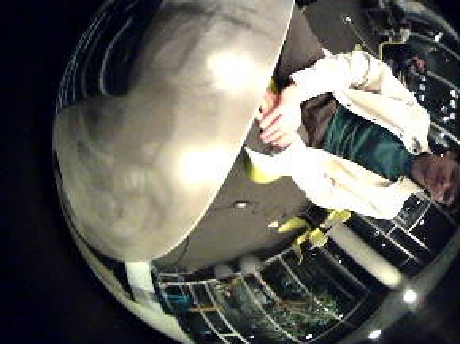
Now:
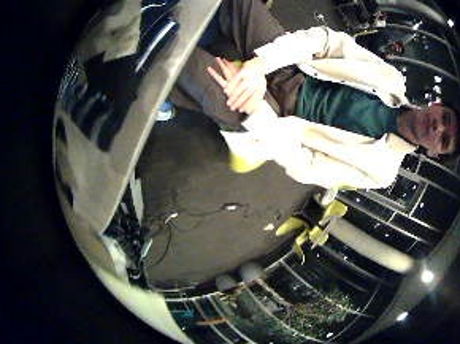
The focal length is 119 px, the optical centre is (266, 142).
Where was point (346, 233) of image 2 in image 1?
[345, 239]
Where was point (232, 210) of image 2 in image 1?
[242, 207]
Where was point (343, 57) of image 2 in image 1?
[379, 92]
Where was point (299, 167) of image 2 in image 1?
[317, 192]
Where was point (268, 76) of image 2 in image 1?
[302, 104]
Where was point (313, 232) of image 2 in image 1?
[313, 233]
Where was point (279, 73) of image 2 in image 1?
[313, 99]
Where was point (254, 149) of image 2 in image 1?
[278, 171]
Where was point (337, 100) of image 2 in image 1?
[364, 136]
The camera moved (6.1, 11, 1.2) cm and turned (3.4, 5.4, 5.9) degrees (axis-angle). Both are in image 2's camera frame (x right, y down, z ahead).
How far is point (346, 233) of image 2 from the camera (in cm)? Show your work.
Same point in image 1: (345, 239)
Lens distortion: too large to triangulate
Depth by eye ≈ 216.9 cm
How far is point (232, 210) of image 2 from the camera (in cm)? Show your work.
Same point in image 1: (242, 207)
Lens distortion: too large to triangulate
Depth by eye ≈ 118.9 cm
